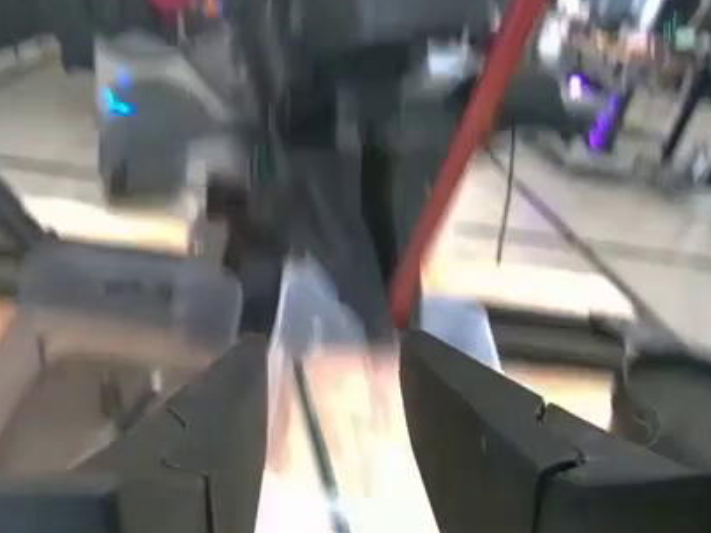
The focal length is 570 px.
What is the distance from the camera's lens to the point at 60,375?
0.373m

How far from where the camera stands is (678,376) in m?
0.408

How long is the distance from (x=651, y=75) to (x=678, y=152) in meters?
0.596

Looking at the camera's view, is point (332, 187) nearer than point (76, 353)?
Yes

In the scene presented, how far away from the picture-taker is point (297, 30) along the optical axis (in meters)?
0.202

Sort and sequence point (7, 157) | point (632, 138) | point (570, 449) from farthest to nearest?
point (632, 138) > point (7, 157) > point (570, 449)

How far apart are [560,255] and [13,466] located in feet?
9.119

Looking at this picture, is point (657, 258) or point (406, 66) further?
point (657, 258)

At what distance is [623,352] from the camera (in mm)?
546

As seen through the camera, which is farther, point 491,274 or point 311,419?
point 491,274

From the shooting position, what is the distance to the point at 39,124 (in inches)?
120.36

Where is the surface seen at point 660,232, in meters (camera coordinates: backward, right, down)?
(-3.442, 1.661, -0.193)

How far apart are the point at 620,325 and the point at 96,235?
50.1 centimetres

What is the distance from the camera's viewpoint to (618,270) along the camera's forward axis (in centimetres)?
282.3

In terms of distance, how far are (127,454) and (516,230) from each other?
3.062 metres

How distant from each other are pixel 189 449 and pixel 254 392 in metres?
0.020

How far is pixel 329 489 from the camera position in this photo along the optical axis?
0.352 meters

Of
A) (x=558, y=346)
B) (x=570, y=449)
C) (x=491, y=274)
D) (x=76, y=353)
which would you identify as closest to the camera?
(x=570, y=449)

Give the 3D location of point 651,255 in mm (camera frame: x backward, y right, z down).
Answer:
(-3106, 1456, -60)

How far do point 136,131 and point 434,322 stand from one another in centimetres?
30.0

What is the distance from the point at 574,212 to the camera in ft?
11.347

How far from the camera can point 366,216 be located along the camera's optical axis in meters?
0.218

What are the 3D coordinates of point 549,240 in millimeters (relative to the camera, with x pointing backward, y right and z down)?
(-2975, 928, -127)
